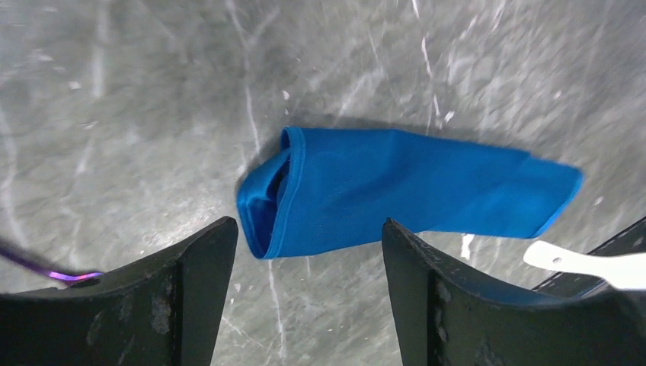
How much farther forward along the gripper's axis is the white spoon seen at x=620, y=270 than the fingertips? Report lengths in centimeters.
The white spoon seen at x=620, y=270 is 1.9 centimeters ahead.
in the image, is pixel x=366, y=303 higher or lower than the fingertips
Pixel x=366, y=303 is lower in the image.
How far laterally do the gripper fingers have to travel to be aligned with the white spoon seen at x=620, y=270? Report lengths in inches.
Just about 8.4 inches right.
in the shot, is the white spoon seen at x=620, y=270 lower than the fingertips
Yep.
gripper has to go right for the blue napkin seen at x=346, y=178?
yep
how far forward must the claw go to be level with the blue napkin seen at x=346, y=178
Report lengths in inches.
Something like 2.2 inches.
